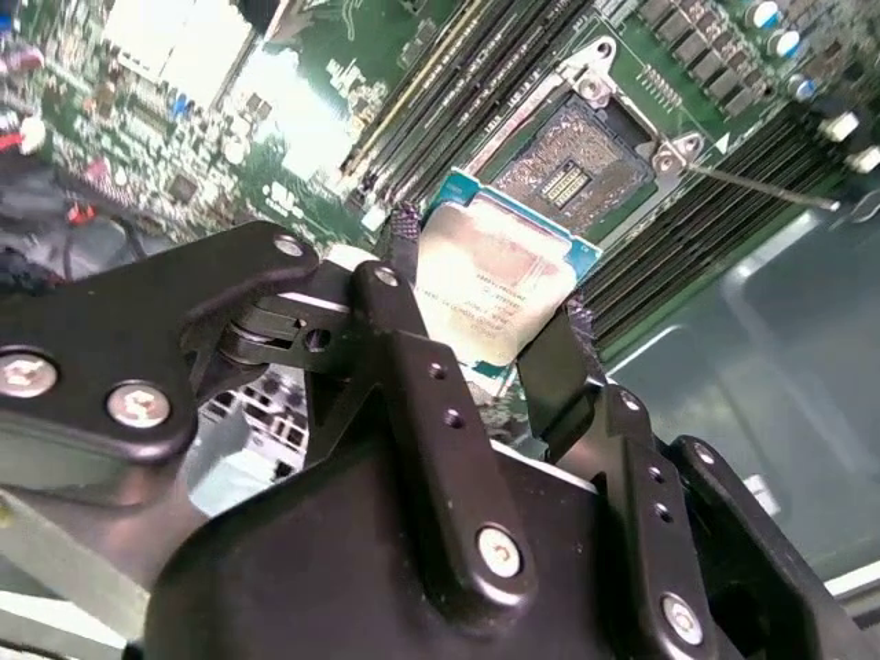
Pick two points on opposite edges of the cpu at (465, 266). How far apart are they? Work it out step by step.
Real size ≈ 4.2 cm
Edges: (418, 237), (549, 318)
Size in the image = √((549 − 418)² + (318 − 237)²) = 154 px
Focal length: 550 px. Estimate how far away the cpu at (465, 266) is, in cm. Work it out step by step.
Depth = focal length × real size ÷ size in the image = 550 × 4.2 ÷ 154 = 15.0 cm
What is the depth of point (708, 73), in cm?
20.7
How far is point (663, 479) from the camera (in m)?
0.093
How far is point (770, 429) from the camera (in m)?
0.201
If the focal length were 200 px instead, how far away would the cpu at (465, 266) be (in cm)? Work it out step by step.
Depth = focal length × real size ÷ size in the image = 200 × 4.2 ÷ 154 = 5.5 cm
